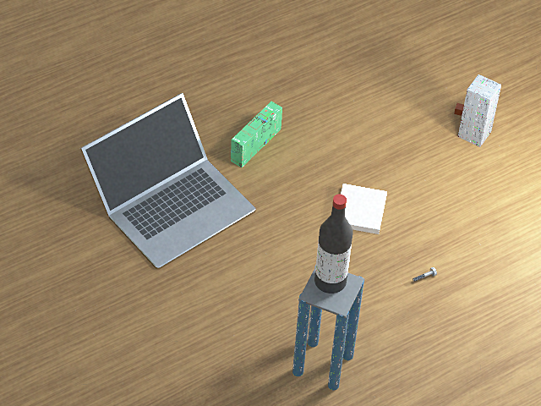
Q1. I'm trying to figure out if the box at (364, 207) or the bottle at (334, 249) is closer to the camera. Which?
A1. the bottle

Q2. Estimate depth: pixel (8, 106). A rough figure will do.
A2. 4.5 m

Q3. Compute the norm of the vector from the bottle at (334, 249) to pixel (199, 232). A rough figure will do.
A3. 0.7 m

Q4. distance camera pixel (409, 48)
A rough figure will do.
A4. 4.8 m

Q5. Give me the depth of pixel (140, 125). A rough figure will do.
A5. 4.3 m

